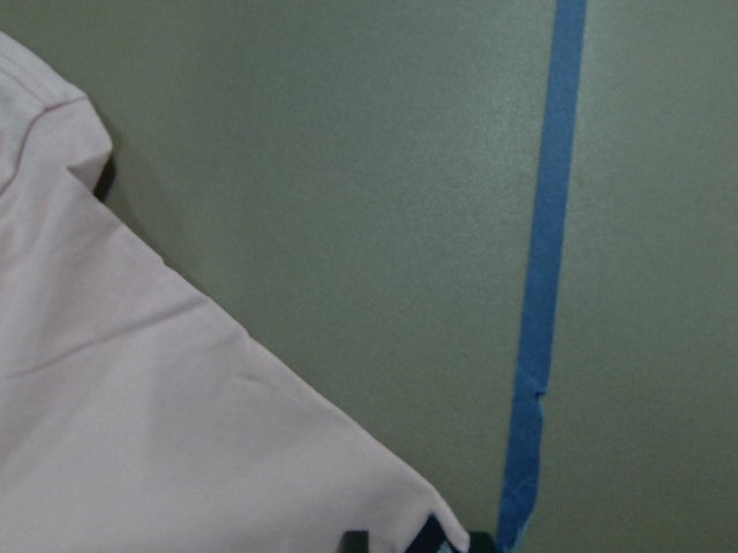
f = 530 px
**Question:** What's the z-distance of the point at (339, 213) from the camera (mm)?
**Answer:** The point at (339, 213) sits about 174 millimetres away.

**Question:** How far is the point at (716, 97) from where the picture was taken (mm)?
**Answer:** Around 175 millimetres.

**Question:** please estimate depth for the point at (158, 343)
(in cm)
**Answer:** The depth is 16.8 centimetres.

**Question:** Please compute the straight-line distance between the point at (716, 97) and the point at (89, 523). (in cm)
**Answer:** About 23.9 centimetres apart.

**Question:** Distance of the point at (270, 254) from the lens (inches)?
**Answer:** Depth: 6.8 inches.

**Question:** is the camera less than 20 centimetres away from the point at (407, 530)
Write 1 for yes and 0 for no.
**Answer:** 1

